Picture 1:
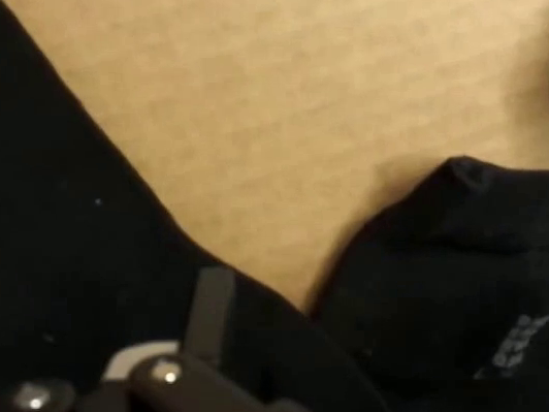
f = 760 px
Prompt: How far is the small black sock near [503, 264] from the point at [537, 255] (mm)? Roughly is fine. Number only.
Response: 9

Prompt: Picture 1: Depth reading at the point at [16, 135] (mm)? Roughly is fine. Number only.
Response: 178

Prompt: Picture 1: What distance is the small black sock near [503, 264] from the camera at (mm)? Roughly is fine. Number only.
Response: 194

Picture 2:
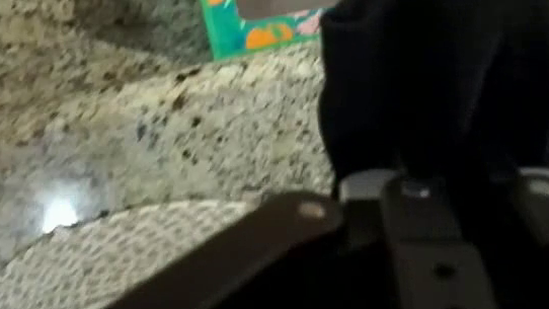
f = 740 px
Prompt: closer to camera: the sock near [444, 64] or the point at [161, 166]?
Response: sock near [444, 64]

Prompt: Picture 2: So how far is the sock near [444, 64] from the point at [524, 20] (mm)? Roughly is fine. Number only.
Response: 18

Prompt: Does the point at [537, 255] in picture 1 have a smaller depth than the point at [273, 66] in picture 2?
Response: Yes

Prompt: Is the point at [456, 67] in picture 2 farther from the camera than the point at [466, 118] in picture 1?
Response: No

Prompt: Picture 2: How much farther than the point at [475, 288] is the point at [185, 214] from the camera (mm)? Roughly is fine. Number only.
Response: 564

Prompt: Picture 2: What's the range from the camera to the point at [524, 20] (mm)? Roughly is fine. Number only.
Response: 139

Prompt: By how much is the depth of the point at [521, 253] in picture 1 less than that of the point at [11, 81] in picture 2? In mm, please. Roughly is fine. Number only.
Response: 427

